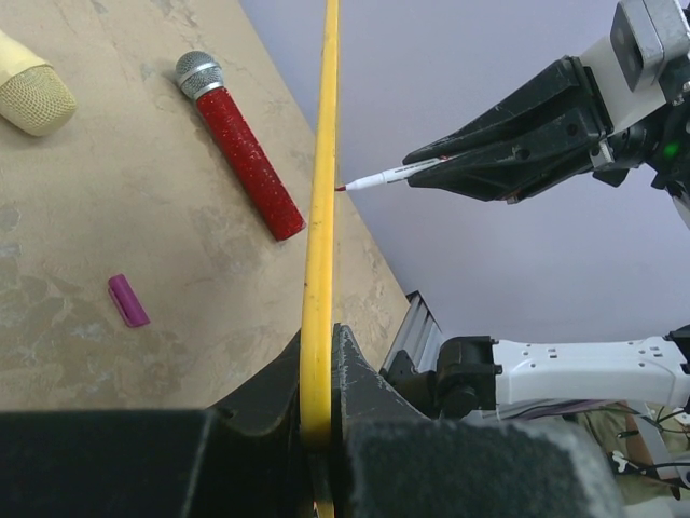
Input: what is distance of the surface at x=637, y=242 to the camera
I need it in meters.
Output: around 0.675 meters
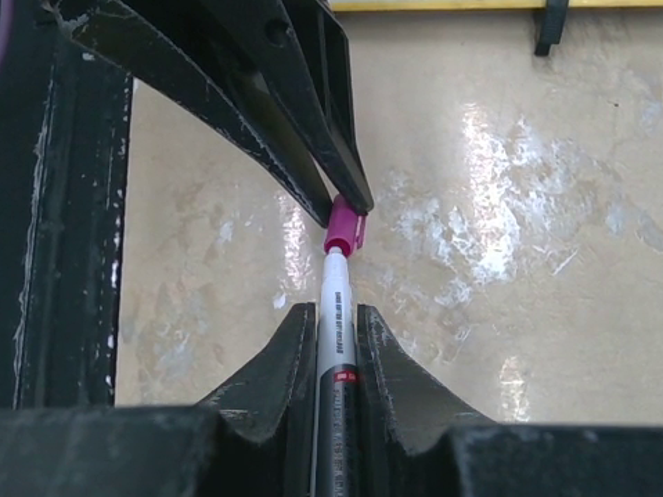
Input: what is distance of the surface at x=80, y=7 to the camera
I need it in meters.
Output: around 0.155 meters
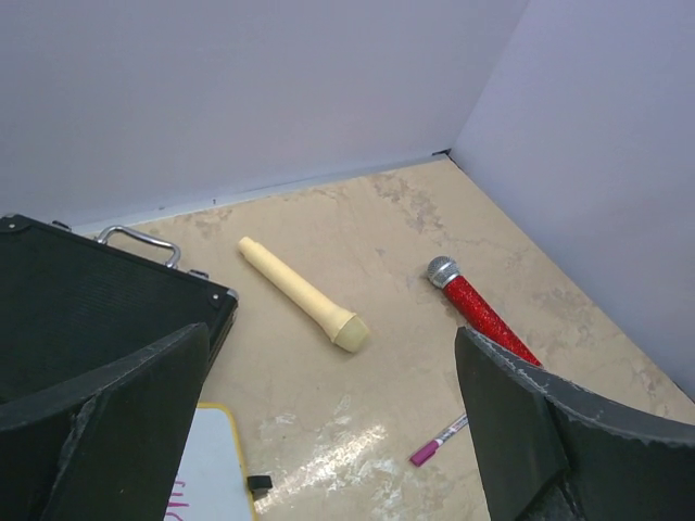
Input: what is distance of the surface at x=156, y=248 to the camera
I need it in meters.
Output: around 0.579 meters
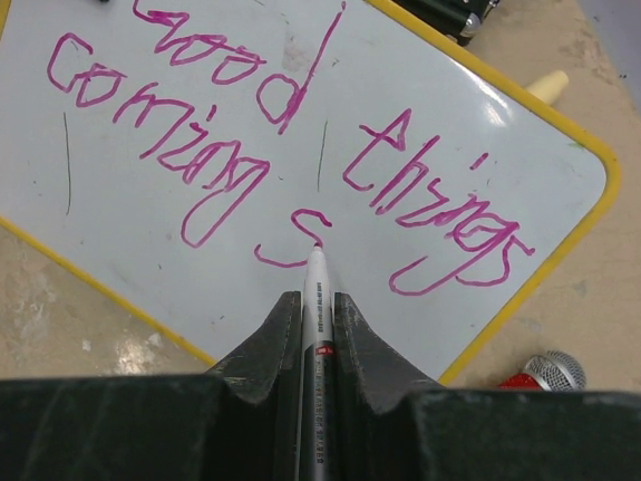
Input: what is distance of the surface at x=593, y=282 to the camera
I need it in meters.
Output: around 0.443 meters
